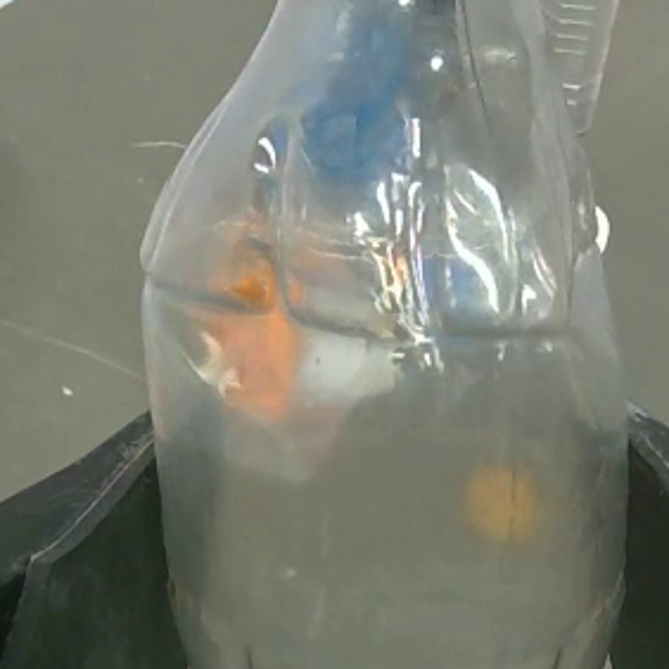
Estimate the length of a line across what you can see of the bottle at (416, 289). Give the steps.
Physical size ≈ 5.0 cm
Opposite edges: (145, 289), (603, 289)
Size in pixels = 603 − 145 = 458 px
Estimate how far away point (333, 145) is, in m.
0.091
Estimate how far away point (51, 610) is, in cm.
8.0
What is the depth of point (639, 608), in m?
0.112
